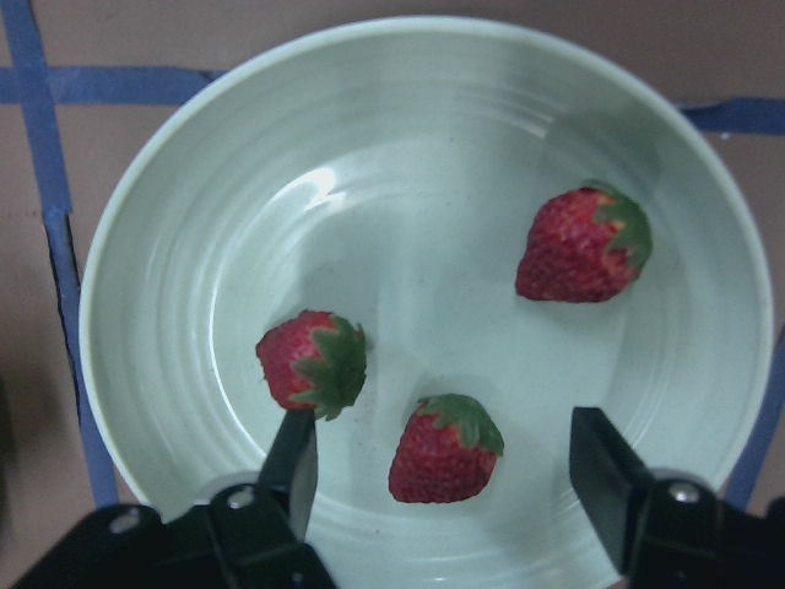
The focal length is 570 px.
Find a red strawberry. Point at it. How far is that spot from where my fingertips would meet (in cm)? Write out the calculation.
Where the fingertips would meet: at (443, 432), depth ~ 15.9 cm
Red strawberry: at (450, 444), depth ~ 17.4 cm
Forward = object depth - fingertip depth = 17.4 - 15.9 = 1.5 cm
Right of the fingertips ~ 0.3 cm
Down from the fingertips ~ 0.7 cm
Distance = sqrt(forward**2 + right**2 + down**2) = sqrt(1.5**2 + 0.3**2 + 0.7**2) = 1.7 cm
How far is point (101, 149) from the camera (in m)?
0.17
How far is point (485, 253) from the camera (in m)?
0.17
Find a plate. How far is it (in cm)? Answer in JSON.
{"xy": [363, 174], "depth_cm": 16.2}
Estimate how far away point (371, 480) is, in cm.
20.3
